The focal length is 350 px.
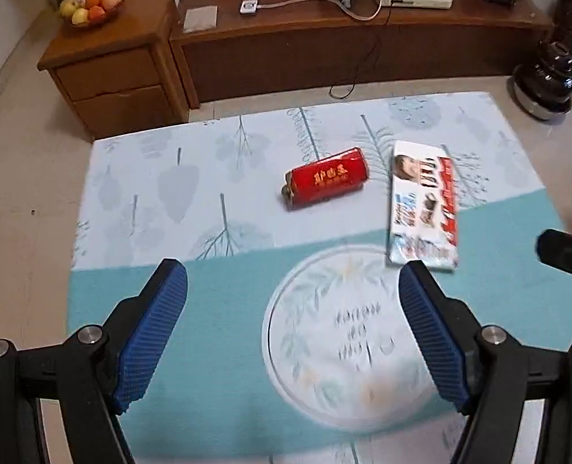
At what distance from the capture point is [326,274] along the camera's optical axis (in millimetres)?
414

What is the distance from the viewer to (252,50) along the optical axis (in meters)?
1.306

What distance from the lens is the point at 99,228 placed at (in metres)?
0.450

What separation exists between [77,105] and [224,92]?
0.677 m

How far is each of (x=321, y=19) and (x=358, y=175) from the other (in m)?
1.095

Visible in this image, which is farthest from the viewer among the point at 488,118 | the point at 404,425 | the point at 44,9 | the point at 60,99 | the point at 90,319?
the point at 44,9

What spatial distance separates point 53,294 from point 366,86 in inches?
66.38

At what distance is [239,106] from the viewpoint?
1.526 metres

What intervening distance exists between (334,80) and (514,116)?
0.978 meters

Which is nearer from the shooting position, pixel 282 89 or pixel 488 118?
pixel 488 118

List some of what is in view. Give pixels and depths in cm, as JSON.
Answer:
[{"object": "mat", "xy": [201, 305], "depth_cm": 40.3}]

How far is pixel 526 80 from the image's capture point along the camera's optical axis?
1.411 meters

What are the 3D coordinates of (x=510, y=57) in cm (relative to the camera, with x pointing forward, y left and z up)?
(146.1, -123.9, 90.0)

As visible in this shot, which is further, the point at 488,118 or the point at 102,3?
the point at 102,3

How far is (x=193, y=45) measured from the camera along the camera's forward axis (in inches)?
48.96

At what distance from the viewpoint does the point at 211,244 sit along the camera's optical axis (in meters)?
0.436

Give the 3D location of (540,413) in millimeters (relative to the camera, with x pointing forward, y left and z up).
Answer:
(311, -308, -248)

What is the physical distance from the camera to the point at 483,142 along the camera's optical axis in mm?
493
